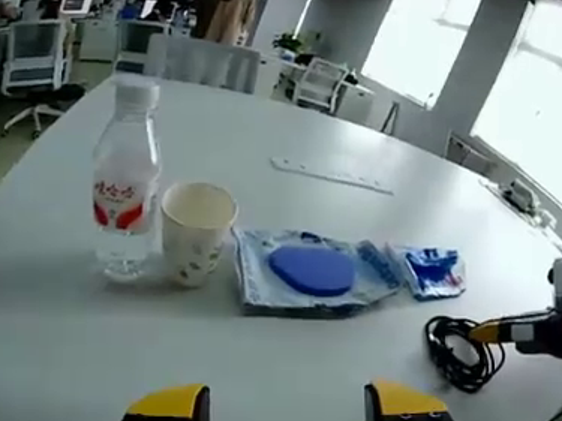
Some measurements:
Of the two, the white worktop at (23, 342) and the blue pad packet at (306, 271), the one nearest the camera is the white worktop.
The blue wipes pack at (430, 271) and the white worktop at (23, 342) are 493 mm apart.
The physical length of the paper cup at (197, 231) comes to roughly 95 mm.
